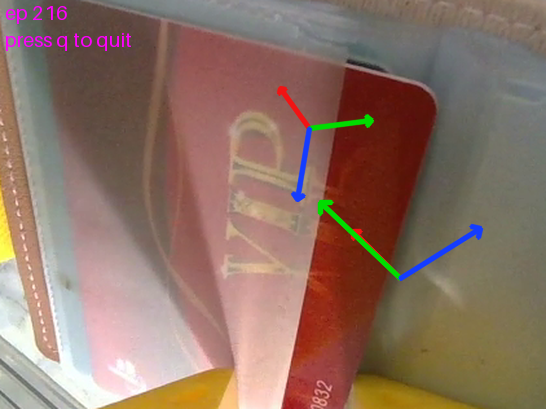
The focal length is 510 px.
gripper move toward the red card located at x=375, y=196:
Right 0 inches; up 2 inches; back 0 inches
